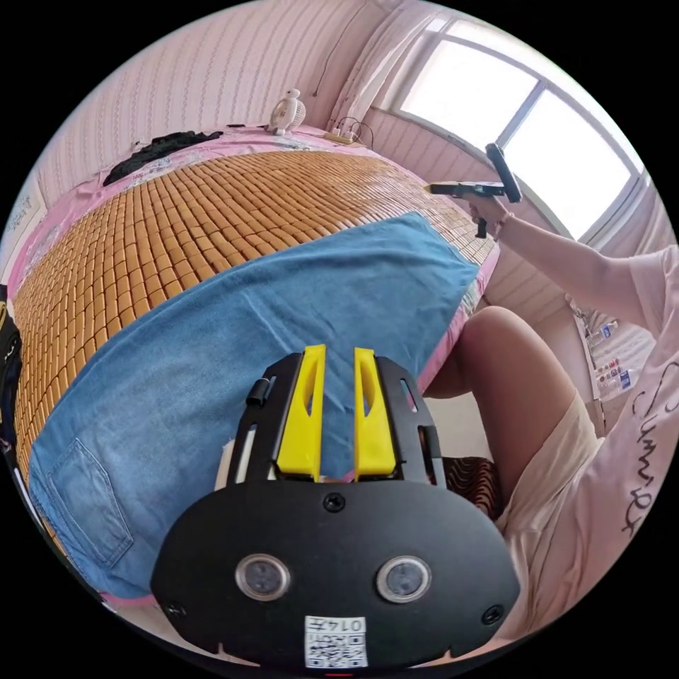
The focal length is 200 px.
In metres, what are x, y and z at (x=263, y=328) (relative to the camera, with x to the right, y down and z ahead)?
(-0.089, -0.021, 0.215)

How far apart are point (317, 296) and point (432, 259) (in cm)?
30.1

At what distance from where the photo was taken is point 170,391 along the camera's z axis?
15.2 centimetres

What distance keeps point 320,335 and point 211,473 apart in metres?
0.18

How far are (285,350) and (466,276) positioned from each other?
0.46 m

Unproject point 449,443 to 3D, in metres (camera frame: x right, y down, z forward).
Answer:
(0.530, 0.478, 0.841)

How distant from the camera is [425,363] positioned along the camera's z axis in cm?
25.9

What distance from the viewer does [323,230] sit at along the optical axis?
1.129ft

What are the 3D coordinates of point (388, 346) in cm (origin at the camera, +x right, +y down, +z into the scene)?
(6.0, 0.0, 25.4)

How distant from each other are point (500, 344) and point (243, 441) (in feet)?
1.33

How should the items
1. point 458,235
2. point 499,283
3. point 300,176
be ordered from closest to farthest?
1. point 300,176
2. point 458,235
3. point 499,283

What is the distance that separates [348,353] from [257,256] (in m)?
0.20

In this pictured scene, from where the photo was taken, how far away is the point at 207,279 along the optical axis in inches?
8.56

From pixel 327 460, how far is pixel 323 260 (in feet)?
0.89

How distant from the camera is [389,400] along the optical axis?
0.09 m

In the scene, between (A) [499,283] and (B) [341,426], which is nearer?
(B) [341,426]

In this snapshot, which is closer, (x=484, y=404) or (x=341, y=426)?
(x=341, y=426)

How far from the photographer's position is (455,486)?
0.862 ft

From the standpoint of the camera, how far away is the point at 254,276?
242 millimetres

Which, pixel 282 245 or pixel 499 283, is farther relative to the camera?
pixel 499 283

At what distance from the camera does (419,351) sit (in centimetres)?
26.3

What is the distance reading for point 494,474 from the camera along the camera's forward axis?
0.24 metres

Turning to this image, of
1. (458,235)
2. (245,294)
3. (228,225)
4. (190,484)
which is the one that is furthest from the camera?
(458,235)
